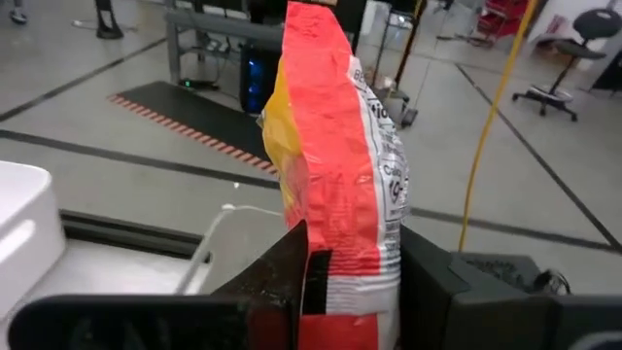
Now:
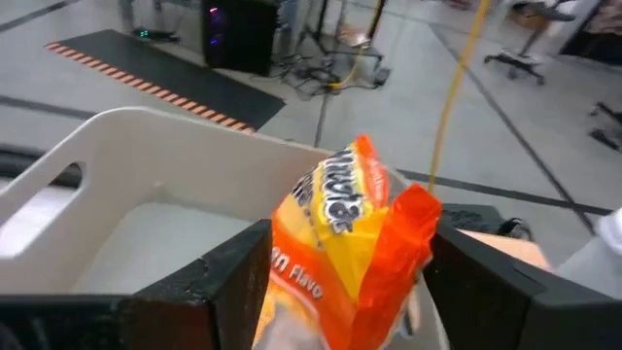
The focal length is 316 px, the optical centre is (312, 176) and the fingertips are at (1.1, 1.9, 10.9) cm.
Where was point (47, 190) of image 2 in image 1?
[167, 258]
